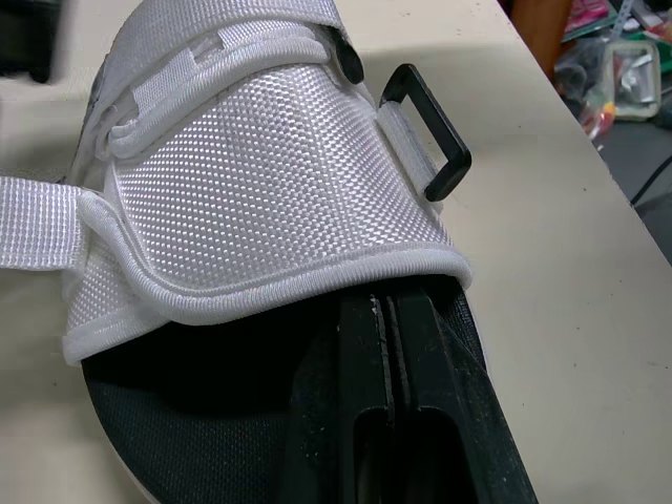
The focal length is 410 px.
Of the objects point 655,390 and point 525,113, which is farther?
point 525,113

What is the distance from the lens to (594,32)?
1026 millimetres

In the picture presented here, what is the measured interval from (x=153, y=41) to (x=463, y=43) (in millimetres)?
158

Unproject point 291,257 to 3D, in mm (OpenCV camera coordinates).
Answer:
(-9, 1, 81)

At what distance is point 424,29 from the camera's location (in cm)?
21.4

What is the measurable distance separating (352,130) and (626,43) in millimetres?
1245

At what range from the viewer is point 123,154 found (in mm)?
105

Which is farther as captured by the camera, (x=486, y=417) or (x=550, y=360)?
(x=550, y=360)

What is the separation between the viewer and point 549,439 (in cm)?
9.3

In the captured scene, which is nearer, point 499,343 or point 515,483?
point 515,483

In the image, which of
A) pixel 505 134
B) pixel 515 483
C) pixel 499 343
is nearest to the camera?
pixel 515 483

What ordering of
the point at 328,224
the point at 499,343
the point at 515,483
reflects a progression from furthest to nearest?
the point at 499,343 > the point at 328,224 > the point at 515,483

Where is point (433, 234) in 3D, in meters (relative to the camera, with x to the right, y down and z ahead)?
(0.021, -0.004, 0.092)

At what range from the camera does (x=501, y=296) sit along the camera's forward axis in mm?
116

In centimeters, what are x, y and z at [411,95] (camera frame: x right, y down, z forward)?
(1.9, -4.1, 10.8)

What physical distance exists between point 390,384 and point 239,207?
0.164 feet

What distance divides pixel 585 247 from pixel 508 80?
0.097 m

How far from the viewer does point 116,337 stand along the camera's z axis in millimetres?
98

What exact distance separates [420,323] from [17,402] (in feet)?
0.334

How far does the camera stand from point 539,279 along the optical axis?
119mm

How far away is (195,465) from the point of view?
9.4cm

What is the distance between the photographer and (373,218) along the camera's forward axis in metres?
0.084
